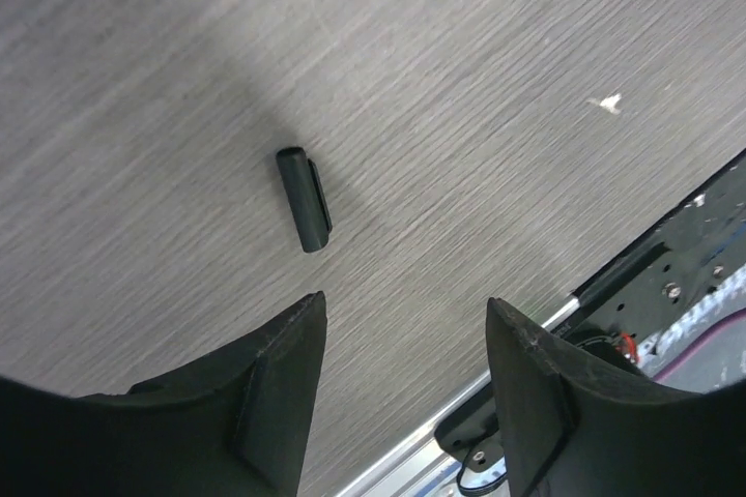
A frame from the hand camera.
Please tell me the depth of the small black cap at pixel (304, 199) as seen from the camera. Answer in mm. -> 175 mm
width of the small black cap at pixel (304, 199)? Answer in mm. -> 14 mm
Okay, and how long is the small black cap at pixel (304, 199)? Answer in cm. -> 4.4 cm
